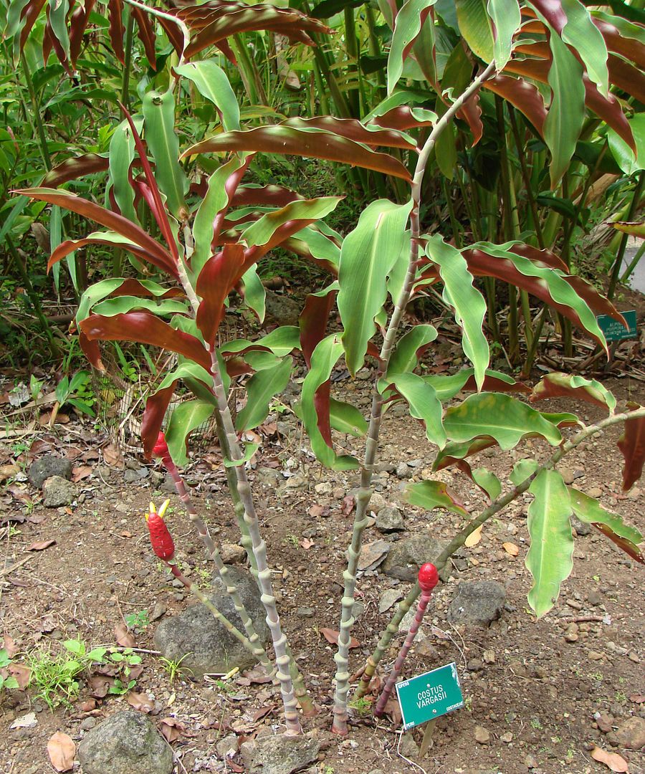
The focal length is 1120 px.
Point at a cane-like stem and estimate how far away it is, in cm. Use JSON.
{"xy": [378, 410], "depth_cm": 196.8}
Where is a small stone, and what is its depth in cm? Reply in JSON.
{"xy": [477, 603], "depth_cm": 247.6}
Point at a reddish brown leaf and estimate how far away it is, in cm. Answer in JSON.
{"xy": [301, 147], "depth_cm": 172.8}
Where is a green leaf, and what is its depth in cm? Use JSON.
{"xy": [368, 273], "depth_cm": 168.8}
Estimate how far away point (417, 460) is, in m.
3.10
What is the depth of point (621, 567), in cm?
266.9
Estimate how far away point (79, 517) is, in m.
2.82
